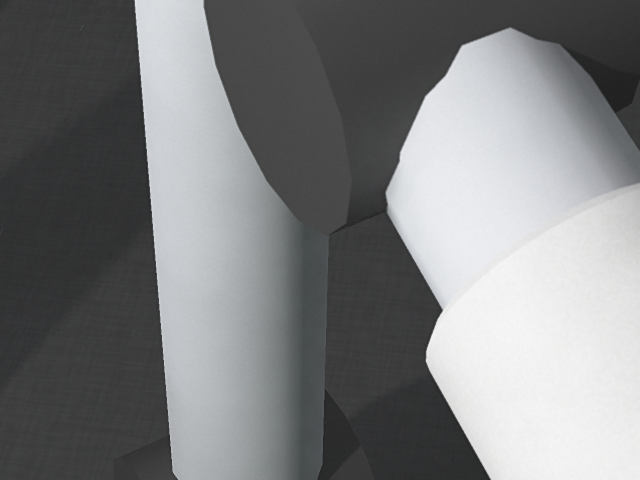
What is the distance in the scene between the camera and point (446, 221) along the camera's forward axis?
0.411 m

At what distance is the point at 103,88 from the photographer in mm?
1067

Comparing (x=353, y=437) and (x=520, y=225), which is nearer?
(x=520, y=225)

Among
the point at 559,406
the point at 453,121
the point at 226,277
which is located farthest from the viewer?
the point at 226,277

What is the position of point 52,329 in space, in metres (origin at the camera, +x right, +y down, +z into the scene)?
(-0.129, 0.043, 0.943)

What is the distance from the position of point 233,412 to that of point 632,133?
1.488ft

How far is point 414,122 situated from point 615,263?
59 mm

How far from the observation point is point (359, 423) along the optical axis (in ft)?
2.935

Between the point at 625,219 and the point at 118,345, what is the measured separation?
571mm

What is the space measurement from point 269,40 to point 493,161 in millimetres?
59

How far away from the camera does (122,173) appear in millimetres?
1019

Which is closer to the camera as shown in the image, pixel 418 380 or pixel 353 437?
pixel 353 437

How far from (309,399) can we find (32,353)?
0.318 metres

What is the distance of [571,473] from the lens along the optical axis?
378mm

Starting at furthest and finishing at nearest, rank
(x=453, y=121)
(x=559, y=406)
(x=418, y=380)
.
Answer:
(x=418, y=380)
(x=453, y=121)
(x=559, y=406)

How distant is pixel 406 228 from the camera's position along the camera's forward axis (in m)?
0.424

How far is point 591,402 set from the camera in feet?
1.234

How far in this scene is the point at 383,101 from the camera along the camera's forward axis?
412 millimetres

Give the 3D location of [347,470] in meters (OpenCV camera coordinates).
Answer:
(0.010, 0.083, 0.699)

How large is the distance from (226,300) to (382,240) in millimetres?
397

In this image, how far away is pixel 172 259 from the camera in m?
0.582

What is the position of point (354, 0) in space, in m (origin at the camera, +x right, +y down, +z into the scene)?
(0.007, -0.051, 0.412)
